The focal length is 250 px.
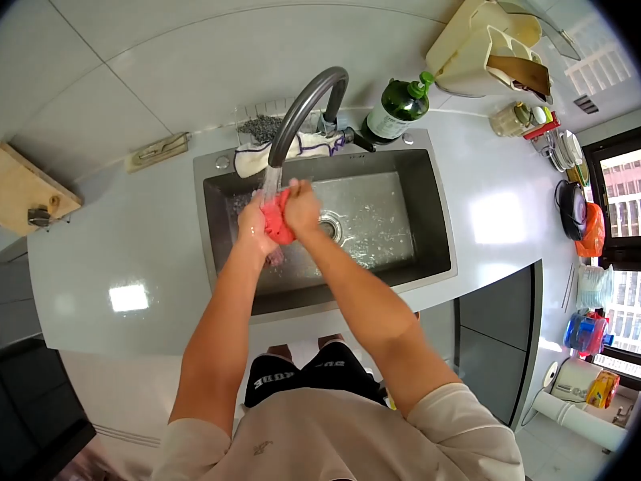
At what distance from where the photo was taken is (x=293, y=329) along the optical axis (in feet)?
4.980

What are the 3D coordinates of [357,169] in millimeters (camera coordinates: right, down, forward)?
(129, -238, 804)

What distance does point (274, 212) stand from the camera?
17.73 inches

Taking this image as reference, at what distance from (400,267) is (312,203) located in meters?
0.491

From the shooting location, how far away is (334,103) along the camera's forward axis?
400 mm

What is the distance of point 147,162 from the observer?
505mm

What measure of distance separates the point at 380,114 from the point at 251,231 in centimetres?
38.8

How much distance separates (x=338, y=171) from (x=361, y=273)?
19.30 inches

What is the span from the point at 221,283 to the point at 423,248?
67.1cm

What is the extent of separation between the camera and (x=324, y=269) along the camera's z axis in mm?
421

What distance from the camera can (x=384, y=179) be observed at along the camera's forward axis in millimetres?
831

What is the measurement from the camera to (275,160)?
1.014ft

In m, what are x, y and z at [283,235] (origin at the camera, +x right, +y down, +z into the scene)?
(-0.071, -0.010, 0.467)

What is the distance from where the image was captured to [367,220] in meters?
0.821

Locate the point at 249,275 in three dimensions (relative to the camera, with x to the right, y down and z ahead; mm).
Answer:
(-118, 59, 397)

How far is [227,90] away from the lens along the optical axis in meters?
0.539

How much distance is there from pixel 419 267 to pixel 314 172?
1.581ft
